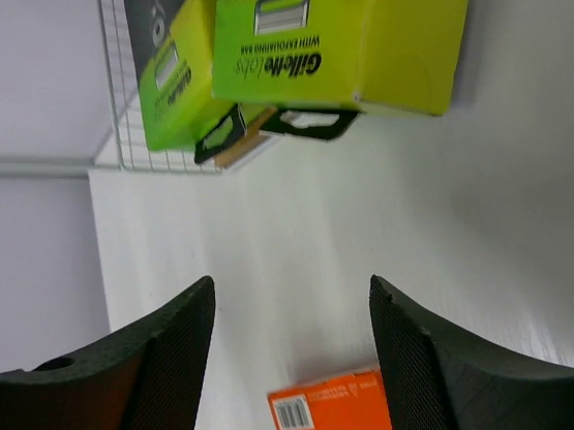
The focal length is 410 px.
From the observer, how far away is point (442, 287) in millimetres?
179

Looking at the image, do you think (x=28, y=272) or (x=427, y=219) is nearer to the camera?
(x=427, y=219)

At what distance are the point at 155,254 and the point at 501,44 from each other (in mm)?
388

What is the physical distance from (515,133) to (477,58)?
0.117 feet

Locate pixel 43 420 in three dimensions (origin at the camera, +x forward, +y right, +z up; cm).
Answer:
(5.0, -3.1, -2.6)

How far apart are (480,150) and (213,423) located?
0.325 metres

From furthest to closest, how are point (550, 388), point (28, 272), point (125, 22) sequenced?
point (28, 272), point (125, 22), point (550, 388)

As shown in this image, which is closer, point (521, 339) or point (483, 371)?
point (483, 371)

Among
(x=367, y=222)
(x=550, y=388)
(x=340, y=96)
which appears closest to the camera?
(x=550, y=388)

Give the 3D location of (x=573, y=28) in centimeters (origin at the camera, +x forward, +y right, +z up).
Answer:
(13.7, 9.8, 6.4)

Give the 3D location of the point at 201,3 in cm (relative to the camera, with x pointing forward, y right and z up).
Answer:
(20.6, -4.3, 10.6)

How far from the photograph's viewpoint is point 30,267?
0.617 meters

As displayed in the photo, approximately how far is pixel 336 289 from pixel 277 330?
0.224 feet

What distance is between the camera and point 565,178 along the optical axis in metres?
0.140

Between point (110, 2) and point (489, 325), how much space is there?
0.332 metres

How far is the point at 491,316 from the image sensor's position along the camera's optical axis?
0.161 m

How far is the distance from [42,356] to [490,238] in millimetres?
652

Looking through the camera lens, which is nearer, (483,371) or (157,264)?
(483,371)

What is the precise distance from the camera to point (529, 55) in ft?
0.486

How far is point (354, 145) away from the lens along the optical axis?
21.7cm

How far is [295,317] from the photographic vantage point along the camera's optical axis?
261 mm

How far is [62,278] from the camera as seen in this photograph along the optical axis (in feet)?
2.094

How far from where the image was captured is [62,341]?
0.614 metres
